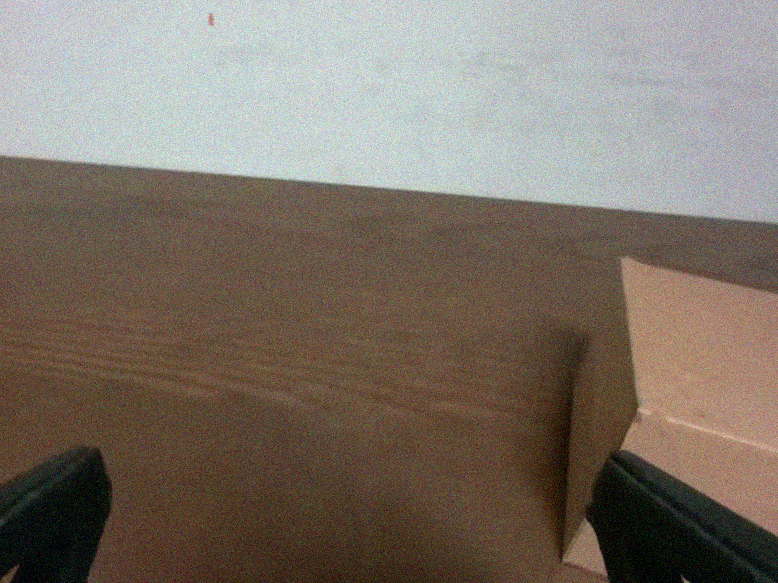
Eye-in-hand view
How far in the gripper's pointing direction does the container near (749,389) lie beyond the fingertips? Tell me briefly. Looks like 10 cm.
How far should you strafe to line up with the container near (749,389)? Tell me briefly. About 16 cm to the right, I think.
